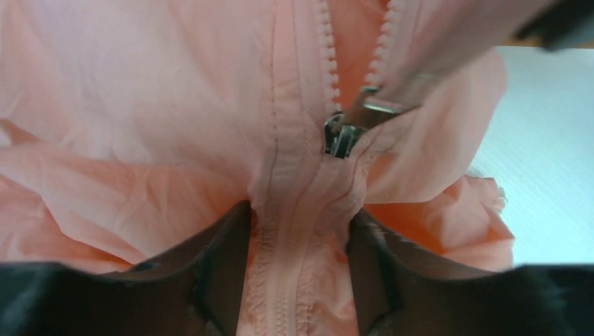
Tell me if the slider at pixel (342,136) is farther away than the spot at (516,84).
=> No.
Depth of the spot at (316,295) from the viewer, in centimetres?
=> Its depth is about 13.6 cm.
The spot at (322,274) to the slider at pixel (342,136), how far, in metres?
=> Approximately 0.067 m.
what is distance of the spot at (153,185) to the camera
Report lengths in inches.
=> I'd say 5.4 in.
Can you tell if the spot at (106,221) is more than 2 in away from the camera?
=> Yes.
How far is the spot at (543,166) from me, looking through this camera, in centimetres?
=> Maybe 20.9 cm.
